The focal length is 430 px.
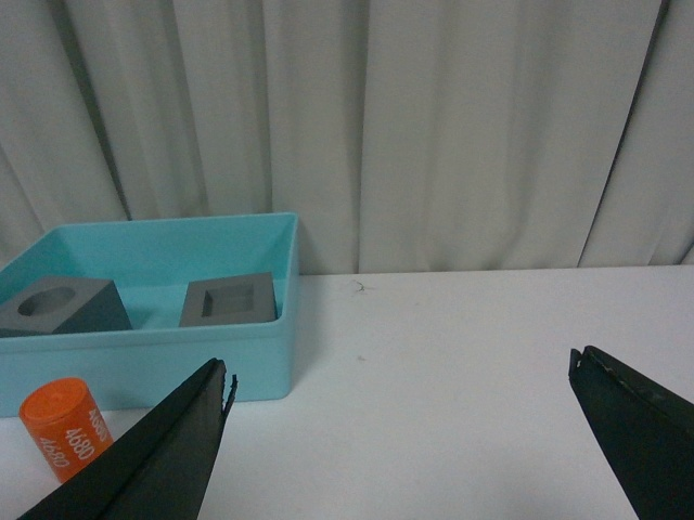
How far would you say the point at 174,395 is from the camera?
0.084 m

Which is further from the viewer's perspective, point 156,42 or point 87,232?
point 87,232

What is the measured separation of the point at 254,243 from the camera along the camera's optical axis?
58.1cm

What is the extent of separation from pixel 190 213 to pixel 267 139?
0.151m

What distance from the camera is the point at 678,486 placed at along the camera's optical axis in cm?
7.3

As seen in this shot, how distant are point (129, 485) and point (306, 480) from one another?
324mm

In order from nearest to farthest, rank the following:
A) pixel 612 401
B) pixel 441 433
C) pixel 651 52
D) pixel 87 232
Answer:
pixel 612 401
pixel 441 433
pixel 651 52
pixel 87 232

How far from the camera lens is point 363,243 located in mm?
598

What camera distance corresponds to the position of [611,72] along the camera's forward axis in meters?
0.463

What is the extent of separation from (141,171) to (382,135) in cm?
30.7

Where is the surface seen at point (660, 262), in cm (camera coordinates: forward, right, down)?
(62.7, 45.9, -0.4)

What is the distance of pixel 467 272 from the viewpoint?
0.624 m

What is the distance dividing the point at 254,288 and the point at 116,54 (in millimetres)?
295

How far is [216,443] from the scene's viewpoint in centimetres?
9.4

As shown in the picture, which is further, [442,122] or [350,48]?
[442,122]

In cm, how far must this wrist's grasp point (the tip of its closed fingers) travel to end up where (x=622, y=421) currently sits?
5.0

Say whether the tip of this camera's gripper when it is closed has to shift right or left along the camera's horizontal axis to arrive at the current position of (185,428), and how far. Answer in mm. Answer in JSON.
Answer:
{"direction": "left", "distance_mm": 38}

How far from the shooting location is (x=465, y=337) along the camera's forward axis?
504 mm

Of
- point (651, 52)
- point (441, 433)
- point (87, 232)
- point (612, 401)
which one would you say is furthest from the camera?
point (87, 232)

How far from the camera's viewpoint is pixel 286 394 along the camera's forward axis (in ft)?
1.414

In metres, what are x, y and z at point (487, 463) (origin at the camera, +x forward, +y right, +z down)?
(0.365, 0.119, 0.169)

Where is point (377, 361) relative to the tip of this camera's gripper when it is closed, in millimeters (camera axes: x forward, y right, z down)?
(373, 25, 83)

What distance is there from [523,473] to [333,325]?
25.5 cm

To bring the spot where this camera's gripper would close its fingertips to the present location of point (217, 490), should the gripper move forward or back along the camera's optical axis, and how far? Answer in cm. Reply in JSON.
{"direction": "forward", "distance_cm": 24.9}

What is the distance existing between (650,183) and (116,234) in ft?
2.260

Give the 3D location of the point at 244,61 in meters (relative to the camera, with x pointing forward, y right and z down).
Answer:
(0.465, -0.112, -0.222)
